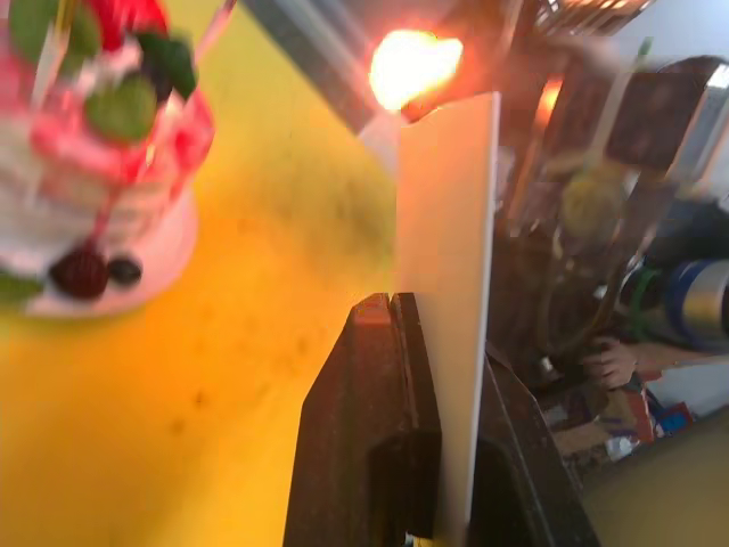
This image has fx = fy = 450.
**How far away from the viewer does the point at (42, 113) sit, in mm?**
I'd say 119 mm.

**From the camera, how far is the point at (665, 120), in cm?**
15.4 cm.

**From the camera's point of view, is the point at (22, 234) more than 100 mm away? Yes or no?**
Yes

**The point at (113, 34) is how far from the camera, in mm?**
The point at (113, 34) sits about 127 mm away.

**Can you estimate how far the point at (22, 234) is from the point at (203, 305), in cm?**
Approximately 7.5 cm.

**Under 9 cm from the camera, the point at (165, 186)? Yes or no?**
No

